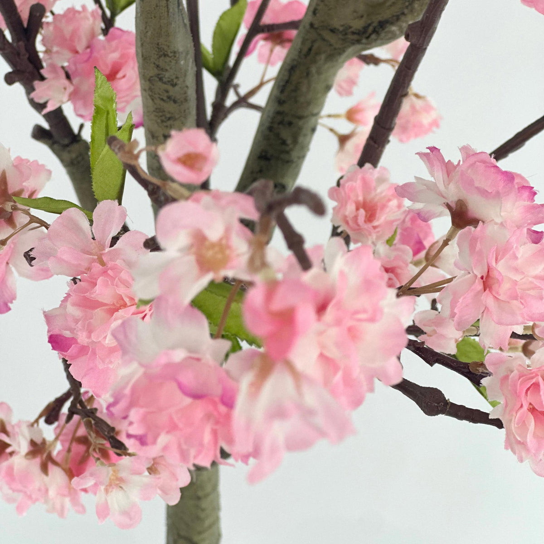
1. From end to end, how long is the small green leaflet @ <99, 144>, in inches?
2.1
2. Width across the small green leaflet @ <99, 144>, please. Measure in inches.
0.6
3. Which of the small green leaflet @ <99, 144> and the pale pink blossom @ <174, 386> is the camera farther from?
small green leaflet
